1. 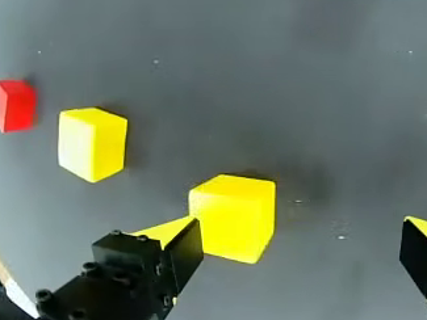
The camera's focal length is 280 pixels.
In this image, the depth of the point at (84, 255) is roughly 7.9 inches.
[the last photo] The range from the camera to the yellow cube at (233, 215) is 4.4 inches.
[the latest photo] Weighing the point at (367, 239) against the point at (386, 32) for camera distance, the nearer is the point at (386, 32).
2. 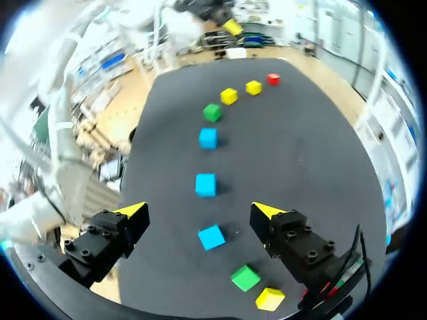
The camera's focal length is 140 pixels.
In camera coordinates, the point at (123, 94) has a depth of 91.7 inches.
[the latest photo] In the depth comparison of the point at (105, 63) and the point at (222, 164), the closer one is the point at (222, 164).
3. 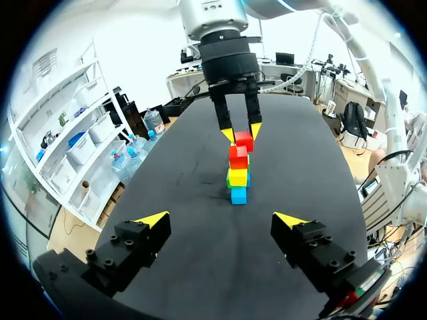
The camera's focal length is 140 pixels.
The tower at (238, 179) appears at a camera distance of 9.6 inches.
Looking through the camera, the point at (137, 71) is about 69.1 inches away.
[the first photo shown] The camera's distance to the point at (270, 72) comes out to 4.9 inches.
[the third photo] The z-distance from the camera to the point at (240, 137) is 9.9 inches.
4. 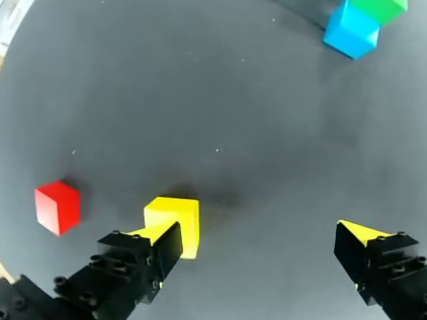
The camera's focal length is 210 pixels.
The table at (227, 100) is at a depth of 5.3 inches.
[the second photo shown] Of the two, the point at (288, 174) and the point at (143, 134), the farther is the point at (143, 134).
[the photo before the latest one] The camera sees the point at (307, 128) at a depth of 17.6 inches.
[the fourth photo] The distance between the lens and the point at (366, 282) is 2.2 inches.
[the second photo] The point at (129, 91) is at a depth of 91.6 inches.
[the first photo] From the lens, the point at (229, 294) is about 6.4 inches away.
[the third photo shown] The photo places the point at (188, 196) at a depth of 12.8 inches.
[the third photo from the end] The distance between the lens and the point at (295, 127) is 11.4 inches.
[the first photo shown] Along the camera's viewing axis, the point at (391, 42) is 4.0 inches out.
